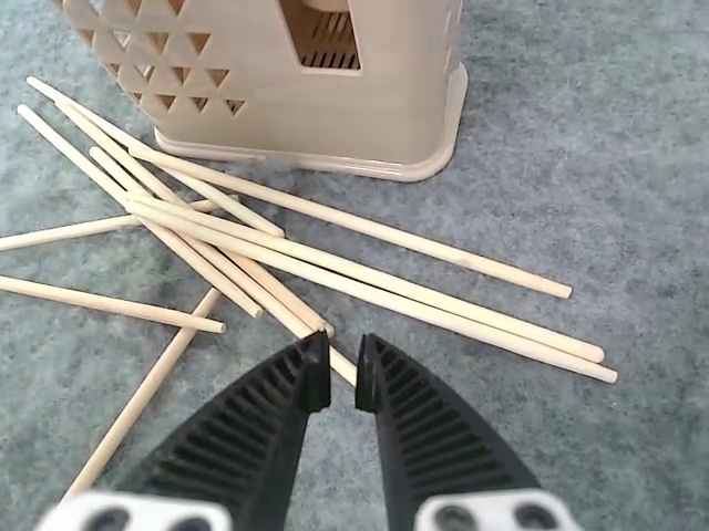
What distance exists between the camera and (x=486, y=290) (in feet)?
0.59

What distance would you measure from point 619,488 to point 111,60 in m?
0.23

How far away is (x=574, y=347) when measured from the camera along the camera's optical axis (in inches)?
6.40

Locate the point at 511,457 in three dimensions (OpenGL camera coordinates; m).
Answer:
(0.026, -0.034, -0.090)

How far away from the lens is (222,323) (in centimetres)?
18.5

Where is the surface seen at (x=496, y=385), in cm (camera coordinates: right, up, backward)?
(4.3, -3.9, -16.4)

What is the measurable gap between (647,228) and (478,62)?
0.344 ft

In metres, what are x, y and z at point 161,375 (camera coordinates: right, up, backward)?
(-0.074, -0.040, -0.183)

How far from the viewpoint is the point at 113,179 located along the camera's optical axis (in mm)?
229

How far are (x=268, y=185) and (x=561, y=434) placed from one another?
14.5 centimetres

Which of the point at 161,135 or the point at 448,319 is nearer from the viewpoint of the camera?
the point at 448,319

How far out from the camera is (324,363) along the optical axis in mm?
121

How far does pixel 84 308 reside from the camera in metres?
0.20

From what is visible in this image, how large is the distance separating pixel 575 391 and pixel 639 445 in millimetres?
23

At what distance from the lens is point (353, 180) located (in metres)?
0.21

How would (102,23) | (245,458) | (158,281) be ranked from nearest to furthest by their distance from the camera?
(245,458), (102,23), (158,281)

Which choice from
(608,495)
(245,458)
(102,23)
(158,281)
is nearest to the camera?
(245,458)

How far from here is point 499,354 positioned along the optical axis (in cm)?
16.9

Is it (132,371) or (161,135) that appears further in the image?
(161,135)

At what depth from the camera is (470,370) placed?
0.551 ft

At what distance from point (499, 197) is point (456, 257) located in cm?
3.1

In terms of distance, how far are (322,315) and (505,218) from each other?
7.8 centimetres

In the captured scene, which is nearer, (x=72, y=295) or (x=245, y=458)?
(x=245, y=458)
